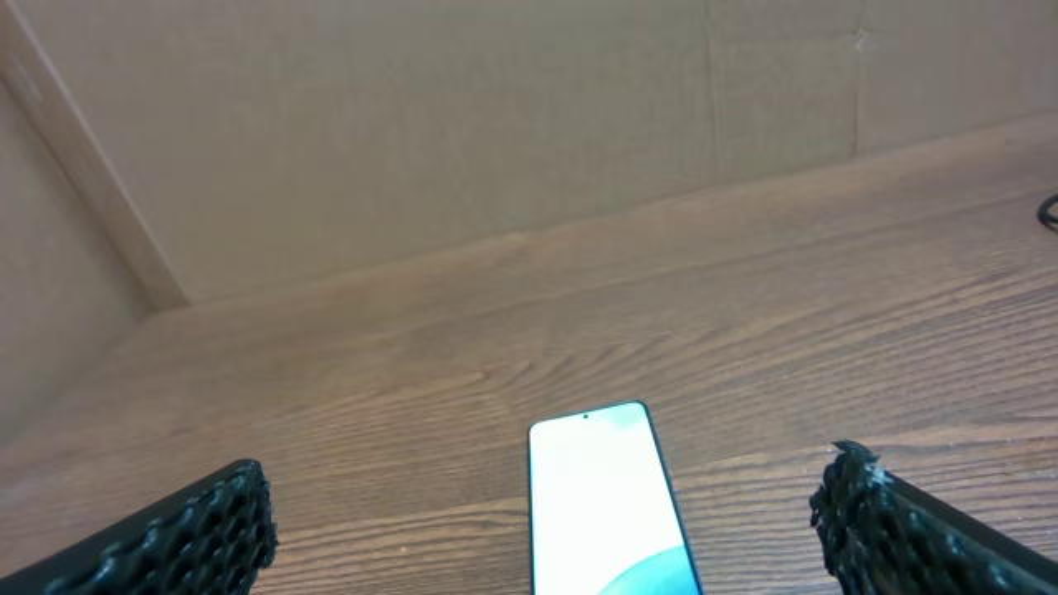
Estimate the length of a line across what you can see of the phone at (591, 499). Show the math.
Physical size ≈ 7.4 cm
Edge pixels: (532, 502), (674, 497)
Size in pixels = sqrt((674 - 532)^2 + (502 - 497)^2) = 142 px
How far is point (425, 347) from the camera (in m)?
0.459
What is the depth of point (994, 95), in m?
0.545
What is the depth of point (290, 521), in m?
0.328
